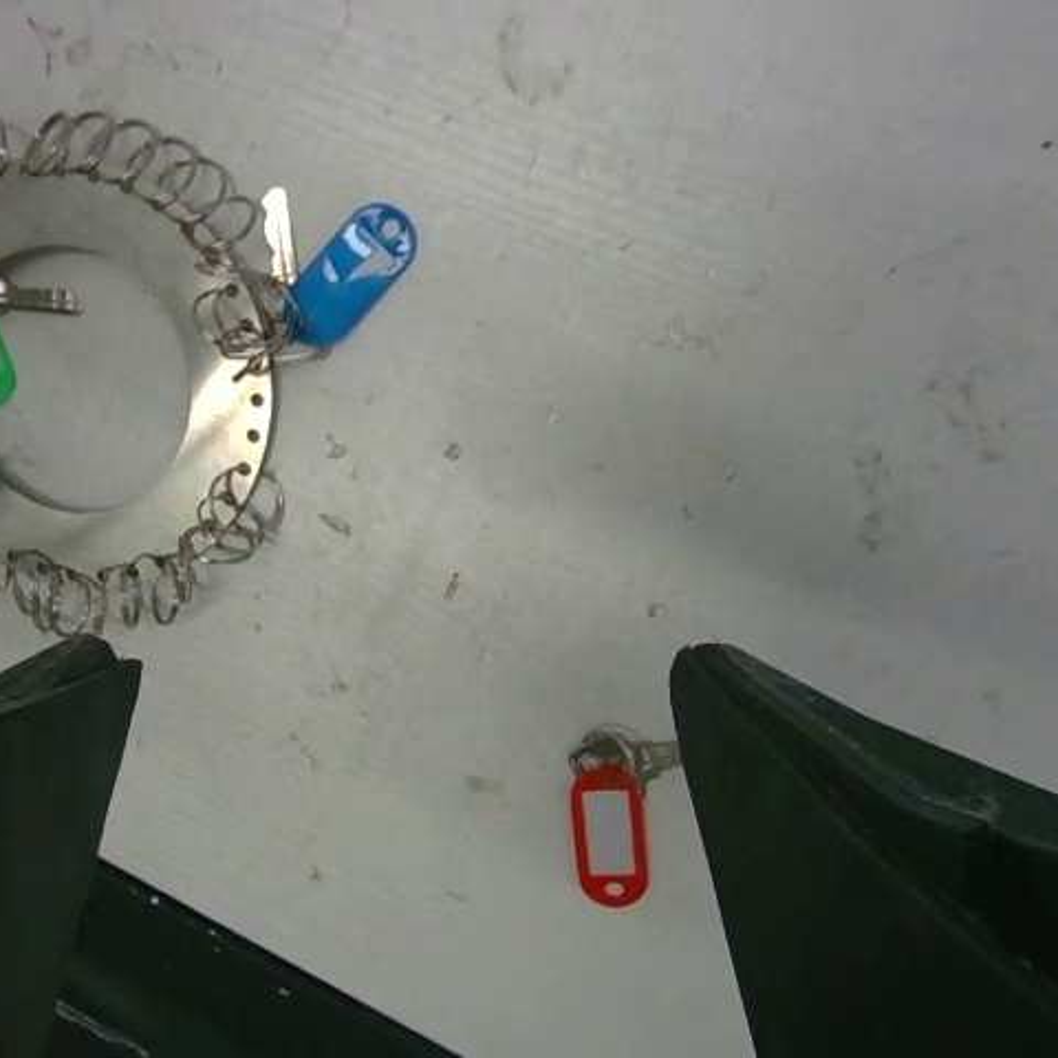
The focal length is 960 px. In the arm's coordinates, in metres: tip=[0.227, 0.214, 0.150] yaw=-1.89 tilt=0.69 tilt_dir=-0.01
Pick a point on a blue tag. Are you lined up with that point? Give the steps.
Blue tag: at (362, 263)
Going straight down, the gripper lands at: (520, 484)
Offset right in the image: about -0.049 m
Offset up in the image: about 0.065 m
Image right, in the arm's axes = (cos(yaw), sin(yaw)) = (cos(-1.89), sin(-1.89)) = (-0.314, -0.949)
Image up, in the arm's axes = (-sin(yaw), cos(yaw)) = (0.949, -0.314)
Move = offset right * image right + offset up * image up = -0.049 * (-0.314, -0.949) + 0.065 * (0.949, -0.314) = (0.077, 0.026) m
Target = tip + move = (0.227, 0.214) + (0.077, 0.026) = (0.304, 0.240) m
Distance to move = sqrt(0.077^2 + 0.026^2) = 0.081 m
Lined up (within 0.02 m)? 0.081 >= 0.02, so no
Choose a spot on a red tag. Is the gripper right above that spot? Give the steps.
Red tag: at (607, 799)
Going straight down, the gripper lands at: (520, 484)
Offset right in the image: about 0.031 m
Offset up in the image: about -0.098 m
Image right, in the arm's axes = (cos(yaw), sin(yaw)) = (cos(-1.89), sin(-1.89)) = (-0.314, -0.949)
Image up, in the arm's axes = (-sin(yaw), cos(yaw)) = (0.949, -0.314)
Move = offset right * image right + offset up * image up = 0.031 * (-0.314, -0.949) + (-0.098) * (0.949, -0.314) = (-0.103, 0.001) m
Target = tip + move = (0.227, 0.214) + (-0.103, 0.001) = (0.124, 0.215) m
Distance to move = sqrt((-0.103)^2 + 0.001^2) = 0.103 m
Lined up (within 0.02 m)? 0.103 >= 0.02, so no
